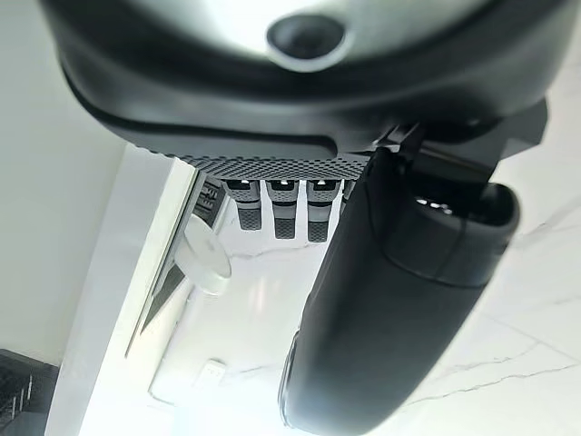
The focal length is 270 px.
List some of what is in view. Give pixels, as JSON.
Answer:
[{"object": "plate", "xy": [205, 259]}]

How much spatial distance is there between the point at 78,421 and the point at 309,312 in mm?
415

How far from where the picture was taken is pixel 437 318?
0.205 feet

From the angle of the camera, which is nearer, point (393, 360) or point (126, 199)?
point (393, 360)

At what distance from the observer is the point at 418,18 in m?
0.045

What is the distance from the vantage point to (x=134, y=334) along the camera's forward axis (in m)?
0.358

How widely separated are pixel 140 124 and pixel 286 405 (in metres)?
0.087

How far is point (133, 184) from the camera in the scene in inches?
9.32

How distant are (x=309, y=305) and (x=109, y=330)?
0.296 m

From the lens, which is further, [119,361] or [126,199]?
[119,361]

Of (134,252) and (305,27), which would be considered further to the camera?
(134,252)

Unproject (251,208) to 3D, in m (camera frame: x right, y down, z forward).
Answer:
(-0.035, -0.014, 0.178)

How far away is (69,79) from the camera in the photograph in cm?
5.5

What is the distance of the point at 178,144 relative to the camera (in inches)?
2.64

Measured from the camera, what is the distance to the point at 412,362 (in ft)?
0.225

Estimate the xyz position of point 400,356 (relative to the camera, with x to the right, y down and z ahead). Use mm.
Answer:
(24, 31, 67)

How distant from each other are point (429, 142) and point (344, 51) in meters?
0.023

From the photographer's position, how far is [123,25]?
0.046m
